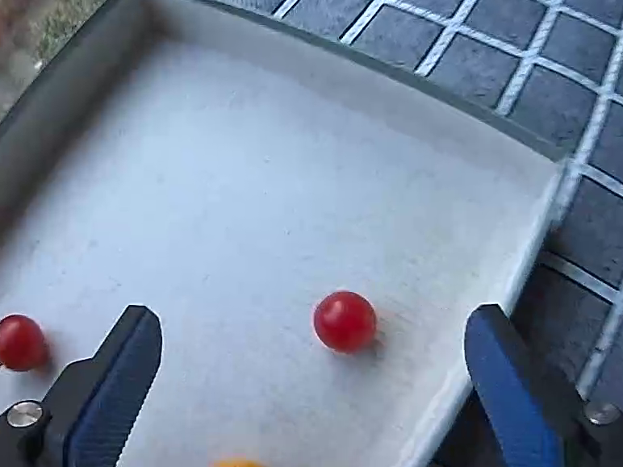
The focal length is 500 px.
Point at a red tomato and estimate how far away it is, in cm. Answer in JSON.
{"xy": [344, 316], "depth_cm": 15.3}
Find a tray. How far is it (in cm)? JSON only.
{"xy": [218, 167], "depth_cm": 20.0}
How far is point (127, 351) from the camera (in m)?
0.10
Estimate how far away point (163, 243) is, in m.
0.19
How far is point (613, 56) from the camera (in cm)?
20.1
